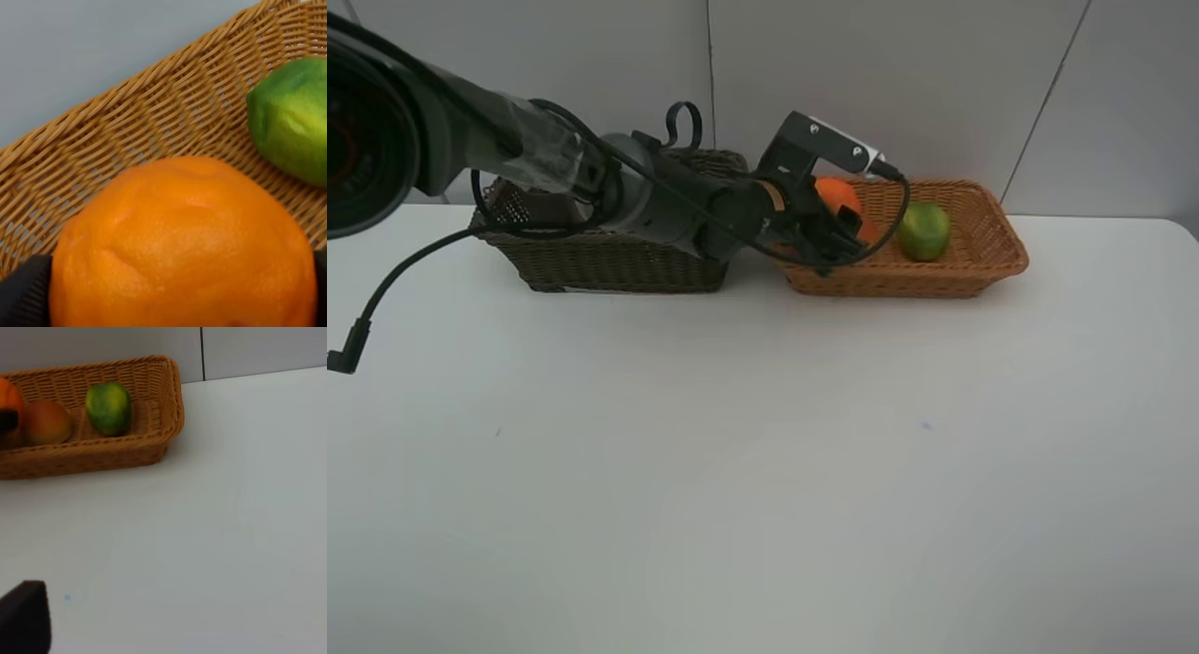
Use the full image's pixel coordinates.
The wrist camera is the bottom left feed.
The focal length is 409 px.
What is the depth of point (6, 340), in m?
0.609
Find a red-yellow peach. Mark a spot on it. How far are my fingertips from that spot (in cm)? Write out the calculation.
Where the fingertips would meet: at (195, 598), depth ≈ 12.0 cm
Red-yellow peach: at (48, 421), depth ≈ 54.6 cm
Ahead = object depth - fingertip depth = 54.6 - 12.0 = 42.6 cm
Right of the fingertips ≈ -17.8 cm
Down from the fingertips ≈ -12.6 cm
Distance = √(ahead² + right² + down²) = √(42.6² + (-17.8)² + (-12.6)²) = 47.9 cm
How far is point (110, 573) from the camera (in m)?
0.440
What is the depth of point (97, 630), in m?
0.397
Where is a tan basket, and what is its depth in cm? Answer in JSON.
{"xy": [161, 402], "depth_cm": 61.3}
